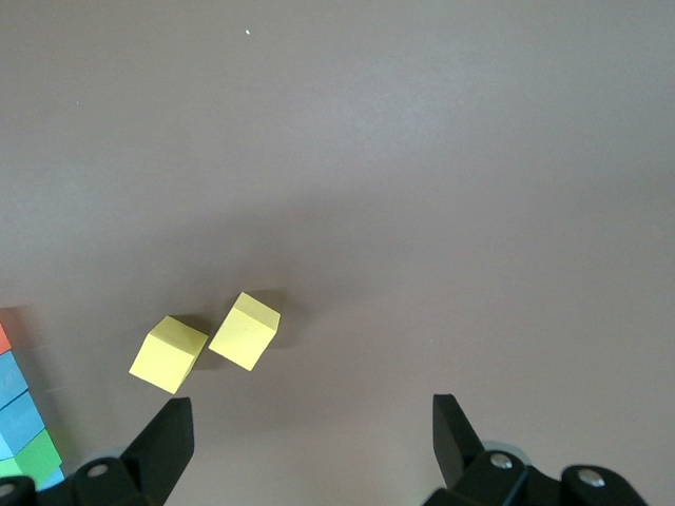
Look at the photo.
**If this image were mirrored top-to-bottom, would the orange block seen at (5, 347) then be to the right or left of the yellow cube seen at (172, 347)?**
left

**Reading the picture like a line of English text, which of the light blue block seen at (22, 424) or the yellow cube seen at (172, 347) would you reach first?**
the light blue block

**Would the right arm have the shorter reach to the orange block seen at (5, 347), if arms stood at the photo's left and right edges?**
no

**For the light blue block seen at (22, 424) to be kept by the crop, which half of the frame should be trimmed off, right or left?**
right

